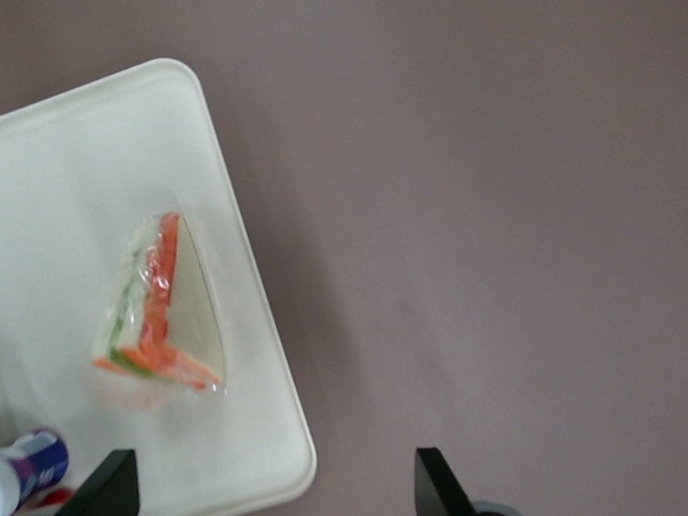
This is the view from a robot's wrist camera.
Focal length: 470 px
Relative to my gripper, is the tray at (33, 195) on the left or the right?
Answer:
left
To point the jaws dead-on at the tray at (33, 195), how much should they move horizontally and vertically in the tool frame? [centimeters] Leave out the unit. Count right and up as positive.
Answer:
[-23.3, 10.3]
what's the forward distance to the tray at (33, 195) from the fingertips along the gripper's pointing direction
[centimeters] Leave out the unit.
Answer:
26.8
